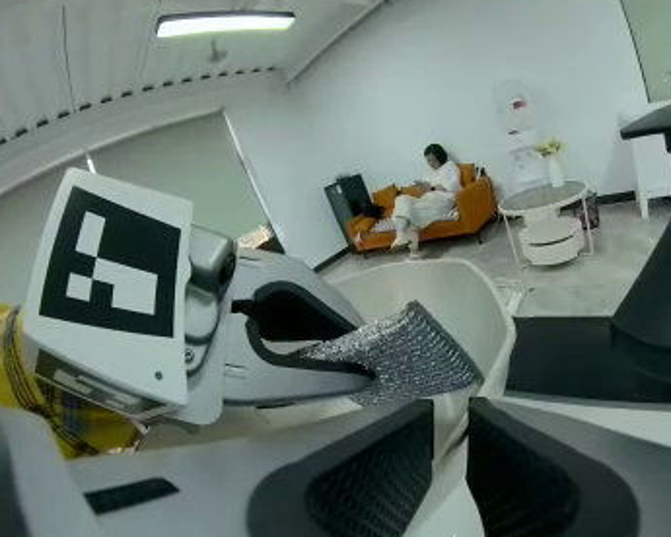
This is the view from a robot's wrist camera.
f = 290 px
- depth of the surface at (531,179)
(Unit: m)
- Roughly 1.97m
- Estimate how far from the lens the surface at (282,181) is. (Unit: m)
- Roughly 4.02m
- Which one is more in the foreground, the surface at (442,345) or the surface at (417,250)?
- The surface at (442,345)
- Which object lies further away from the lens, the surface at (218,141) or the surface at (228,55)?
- The surface at (218,141)
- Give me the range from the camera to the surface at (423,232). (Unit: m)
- Roughly 2.72m
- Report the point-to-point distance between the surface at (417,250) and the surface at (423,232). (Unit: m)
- Roughly 0.20m
